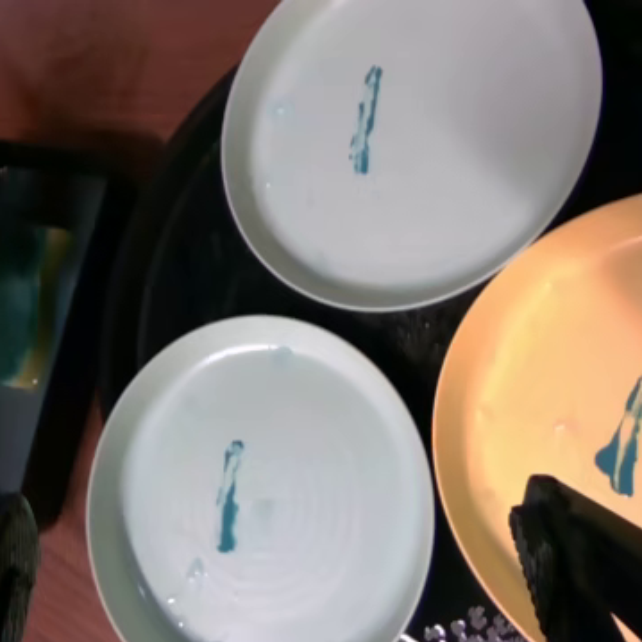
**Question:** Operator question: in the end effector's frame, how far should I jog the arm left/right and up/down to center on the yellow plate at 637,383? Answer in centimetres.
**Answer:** 14.6 centimetres right, then 4.5 centimetres down

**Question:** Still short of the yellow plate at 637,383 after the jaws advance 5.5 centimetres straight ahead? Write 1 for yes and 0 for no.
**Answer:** 1

